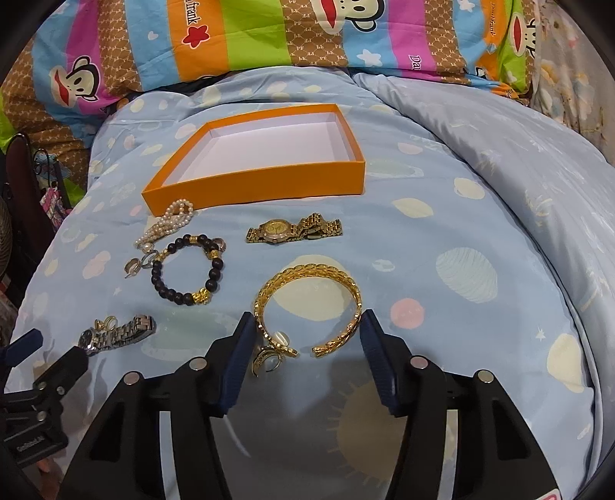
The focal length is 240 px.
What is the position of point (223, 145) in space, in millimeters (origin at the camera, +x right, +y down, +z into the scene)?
(-122, -162, 298)

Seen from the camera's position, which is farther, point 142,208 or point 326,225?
point 142,208

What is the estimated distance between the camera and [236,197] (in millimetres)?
193

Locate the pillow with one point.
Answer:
(230, 34)

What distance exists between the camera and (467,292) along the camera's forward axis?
4.92 inches

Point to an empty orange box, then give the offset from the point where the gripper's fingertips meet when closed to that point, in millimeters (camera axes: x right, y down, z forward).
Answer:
[250,184], offset (-49, -97, 54)

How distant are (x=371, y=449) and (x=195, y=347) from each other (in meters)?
0.11

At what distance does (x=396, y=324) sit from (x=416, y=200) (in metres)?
0.11

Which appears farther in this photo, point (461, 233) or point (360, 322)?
point (461, 233)

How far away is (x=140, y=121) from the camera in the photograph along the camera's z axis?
436 millimetres

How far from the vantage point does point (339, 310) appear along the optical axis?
0.13 metres

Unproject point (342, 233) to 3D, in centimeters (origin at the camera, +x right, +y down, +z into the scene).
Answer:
(2.3, -1.8, 16.5)

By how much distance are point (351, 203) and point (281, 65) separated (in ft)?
1.64

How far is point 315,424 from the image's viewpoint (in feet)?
0.30

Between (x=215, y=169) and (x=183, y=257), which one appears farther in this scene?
(x=215, y=169)

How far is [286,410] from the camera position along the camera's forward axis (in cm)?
9.7

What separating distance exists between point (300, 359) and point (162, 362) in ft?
0.28

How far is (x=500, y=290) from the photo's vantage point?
0.12m

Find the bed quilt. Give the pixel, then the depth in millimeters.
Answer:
(461, 230), 157 millimeters

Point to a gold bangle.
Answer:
(309, 303)

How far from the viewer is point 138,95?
415 mm
